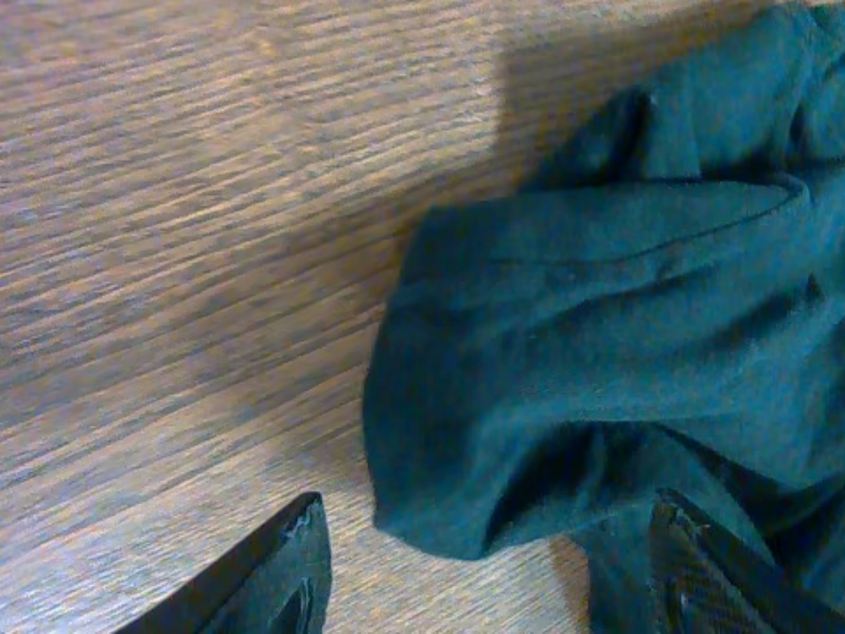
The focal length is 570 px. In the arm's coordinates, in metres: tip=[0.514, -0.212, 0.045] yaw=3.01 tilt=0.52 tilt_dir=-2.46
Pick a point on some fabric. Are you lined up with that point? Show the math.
Fabric: at (731, 323)
Spot straight below the gripper: (453, 481)
Gap right in the image ≈ 0.072 m
Gap up in the image ≈ 0.029 m
Image right, in the arm's axes = (cos(yaw), sin(yaw)) = (cos(3.01), sin(3.01)) = (-0.991, 0.131)
Image up, in the arm's axes = (-sin(yaw), cos(yaw)) = (-0.131, -0.991)
Move = gap right · image right + gap up · image up = 0.072 · (-0.991, 0.131) + 0.029 · (-0.131, -0.991) = (-0.075, -0.019) m
New position = tip + move = (0.514, -0.212) + (-0.075, -0.019) = (0.439, -0.231) m
Distance to move = √((-0.075)² + (-0.019)²) = 0.077 m
Lined up (within 0.02 m)? 0.077 ≥ 0.02, so no
